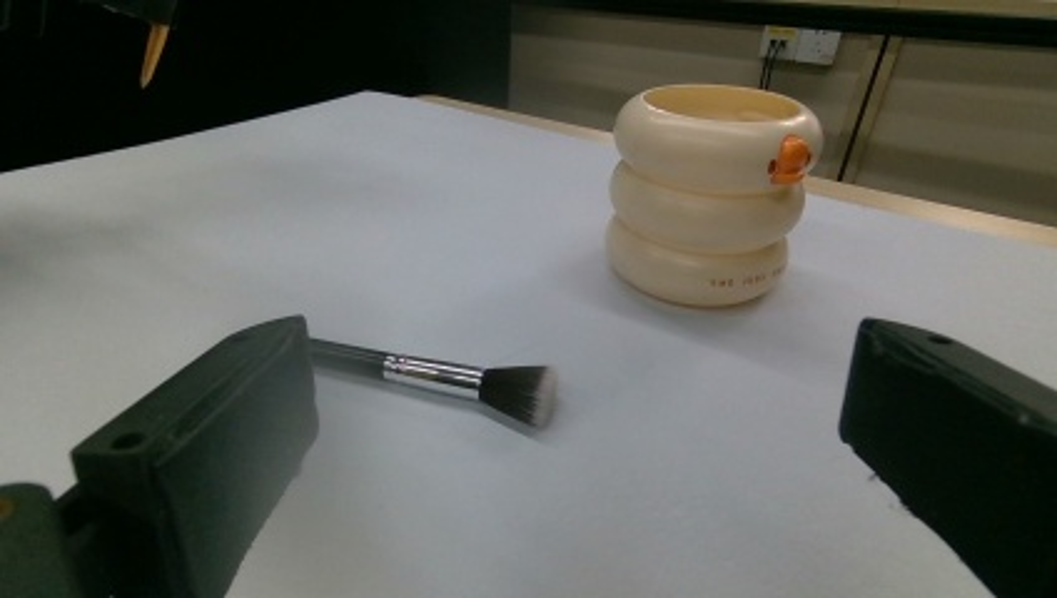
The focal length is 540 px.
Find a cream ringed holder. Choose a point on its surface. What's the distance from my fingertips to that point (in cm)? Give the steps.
Where the fingertips would meet: at (570, 328), depth: about 11.2 cm
Cream ringed holder: at (709, 183), depth: about 25.1 cm
Ahead = object depth - fingertip depth = 25.1 - 11.2 = 13.9 cm
Right of the fingertips: about 7.5 cm
Down from the fingertips: about -5.9 cm
Total distance = sqrt(ahead^2 + right^2 + down^2) = sqrt(13.9^2 + 7.5^2 + (-5.9)^2) = 16.9 cm
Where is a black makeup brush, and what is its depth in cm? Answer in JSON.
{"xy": [437, 372], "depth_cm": 23.4}
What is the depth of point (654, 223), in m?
0.276
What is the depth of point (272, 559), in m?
0.174
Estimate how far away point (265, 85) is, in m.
0.906
